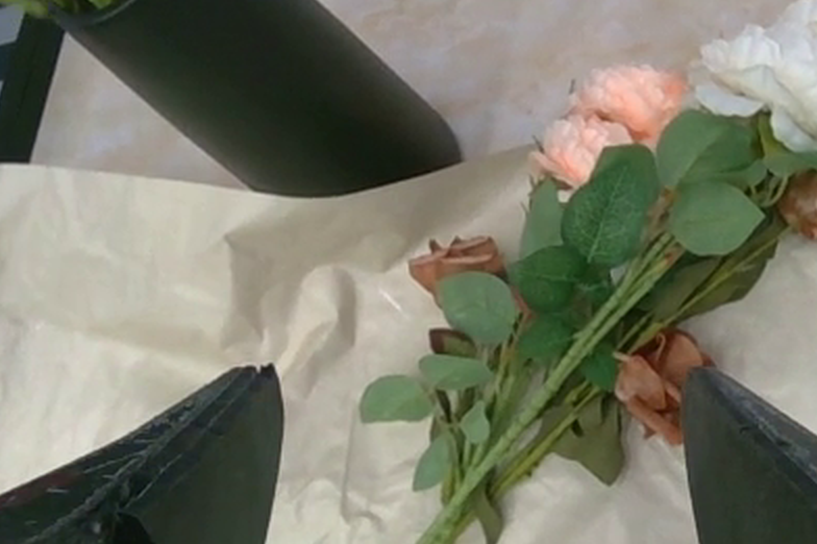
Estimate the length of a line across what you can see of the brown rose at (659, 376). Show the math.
Actual size ≈ 4.2 cm
Opposite edges: (642, 423), (676, 331)
Size in pixels = √((676 - 642)² + (423 - 331)²) = 98 px
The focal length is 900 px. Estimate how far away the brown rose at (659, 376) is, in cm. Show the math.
Depth = focal length × actual size / size in pixels = 900 × 4.2 / 98 = 38.6 cm
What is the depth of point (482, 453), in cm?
41.4
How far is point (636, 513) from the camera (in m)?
0.391
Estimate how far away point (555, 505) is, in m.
0.405
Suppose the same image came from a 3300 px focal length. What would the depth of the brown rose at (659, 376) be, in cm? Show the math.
Depth = focal length × actual size / size in pixels = 3300 × 4.2 / 98 = 141.4 cm
